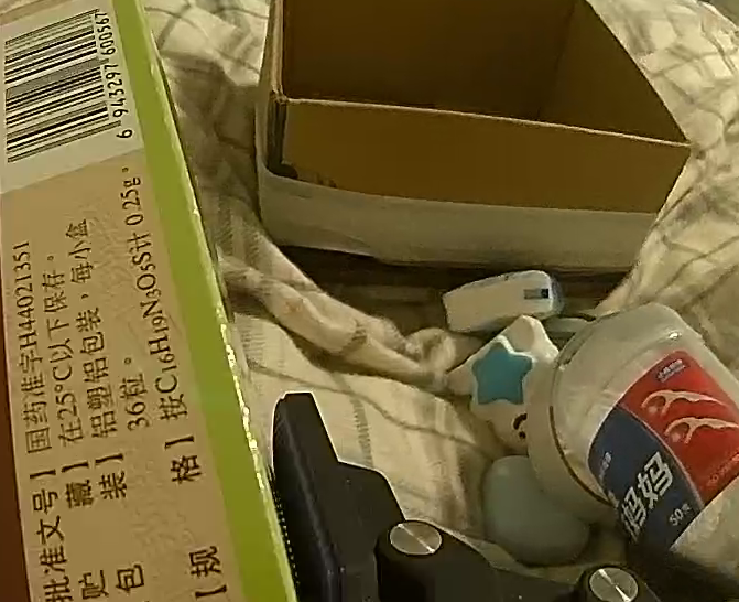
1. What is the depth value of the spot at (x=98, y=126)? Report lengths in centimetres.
8.8cm
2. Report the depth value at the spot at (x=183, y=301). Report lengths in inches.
3.0in
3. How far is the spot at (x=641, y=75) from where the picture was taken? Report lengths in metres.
0.367m
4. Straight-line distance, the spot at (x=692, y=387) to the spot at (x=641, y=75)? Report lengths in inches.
9.2in
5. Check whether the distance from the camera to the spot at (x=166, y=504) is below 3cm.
no
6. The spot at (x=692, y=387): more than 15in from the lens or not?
no
